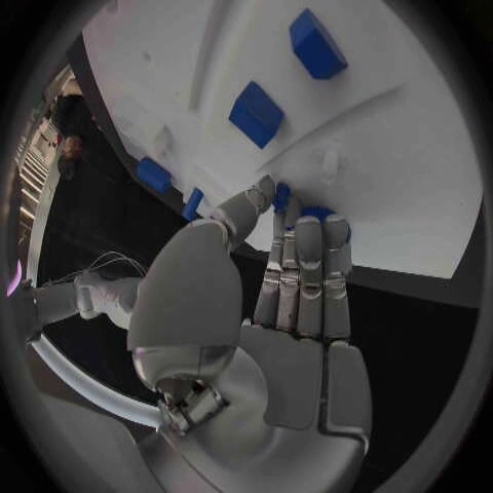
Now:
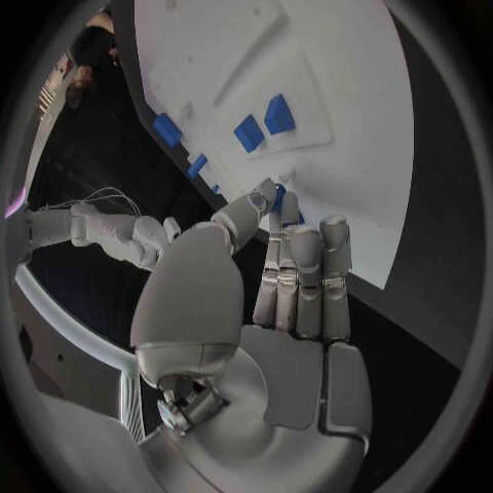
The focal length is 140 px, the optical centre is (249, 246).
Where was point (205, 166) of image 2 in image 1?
[203, 202]
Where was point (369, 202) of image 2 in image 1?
[447, 174]
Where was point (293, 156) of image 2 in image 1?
[332, 135]
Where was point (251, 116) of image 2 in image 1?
[252, 83]
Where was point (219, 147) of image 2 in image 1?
[214, 171]
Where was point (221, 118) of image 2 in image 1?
[206, 125]
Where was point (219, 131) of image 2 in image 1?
[208, 147]
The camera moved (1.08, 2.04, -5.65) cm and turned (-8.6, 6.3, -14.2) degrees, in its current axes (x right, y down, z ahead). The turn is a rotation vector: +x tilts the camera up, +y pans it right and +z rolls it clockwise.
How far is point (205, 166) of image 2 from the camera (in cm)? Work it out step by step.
Match in image 1: (203, 202)
Lens distortion: too large to triangulate
Depth by eye ≈ 26.2 cm
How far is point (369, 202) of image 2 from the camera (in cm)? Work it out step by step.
Match in image 1: (447, 174)
Lens distortion: too large to triangulate
Depth by eye ≈ 8.6 cm
